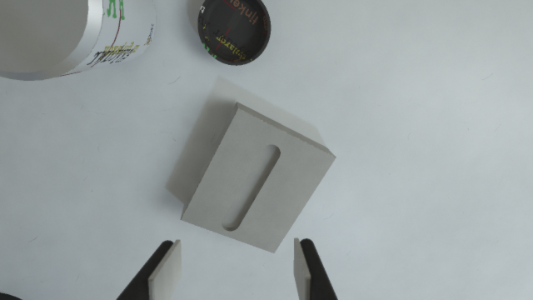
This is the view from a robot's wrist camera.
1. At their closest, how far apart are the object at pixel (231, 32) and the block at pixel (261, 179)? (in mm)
31
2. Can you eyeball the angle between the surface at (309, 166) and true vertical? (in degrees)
90
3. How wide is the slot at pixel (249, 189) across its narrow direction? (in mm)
17
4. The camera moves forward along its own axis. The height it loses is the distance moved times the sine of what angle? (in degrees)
68
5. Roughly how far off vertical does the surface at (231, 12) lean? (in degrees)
90
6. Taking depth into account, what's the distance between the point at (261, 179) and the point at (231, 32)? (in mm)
127
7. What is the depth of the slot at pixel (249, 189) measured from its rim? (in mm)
6
